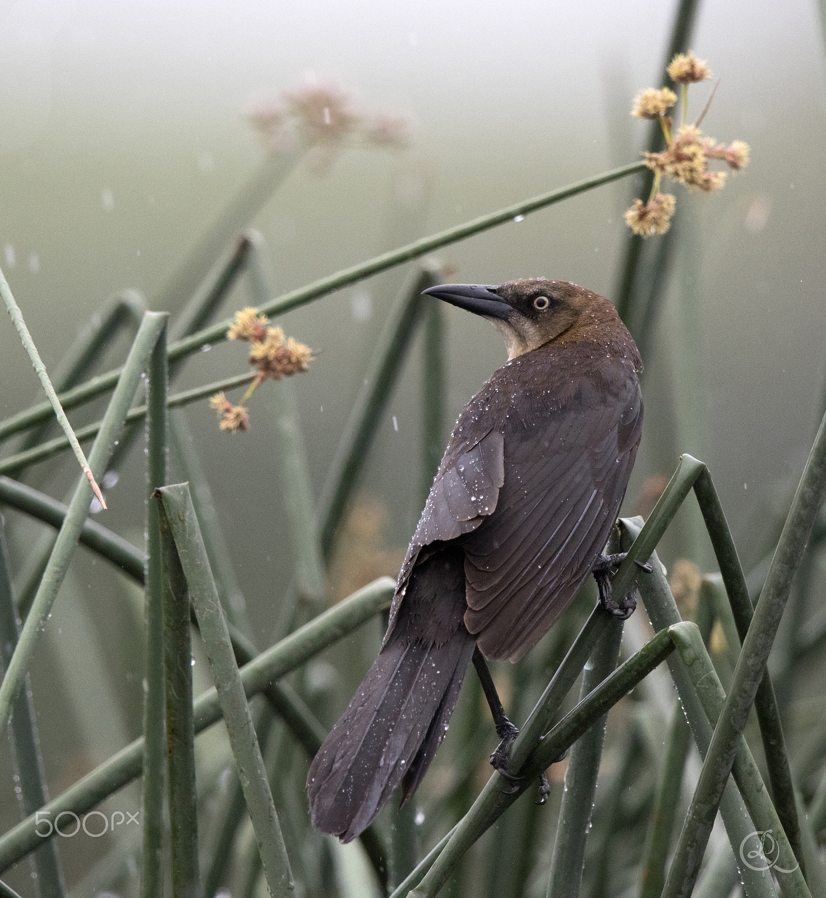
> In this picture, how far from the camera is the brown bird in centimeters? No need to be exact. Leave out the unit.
52
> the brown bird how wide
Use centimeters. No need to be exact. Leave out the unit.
8
